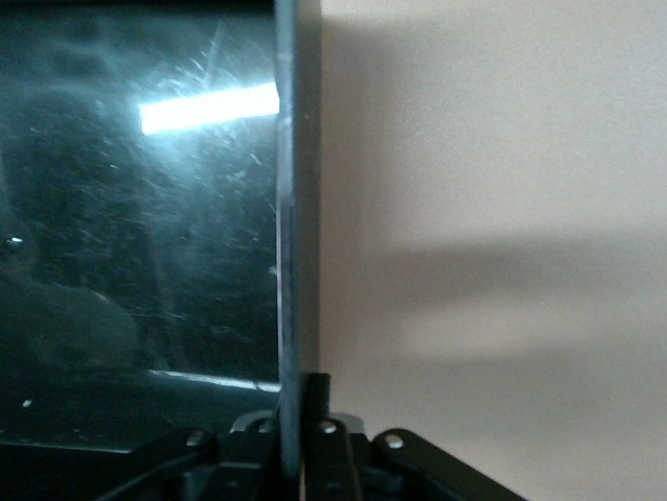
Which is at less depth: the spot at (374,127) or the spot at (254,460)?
spot at (254,460)
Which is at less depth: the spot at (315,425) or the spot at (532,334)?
spot at (315,425)
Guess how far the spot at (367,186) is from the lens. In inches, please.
8.3
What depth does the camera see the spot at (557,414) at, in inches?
8.3
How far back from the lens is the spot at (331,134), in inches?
8.3
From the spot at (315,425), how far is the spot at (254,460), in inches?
0.9
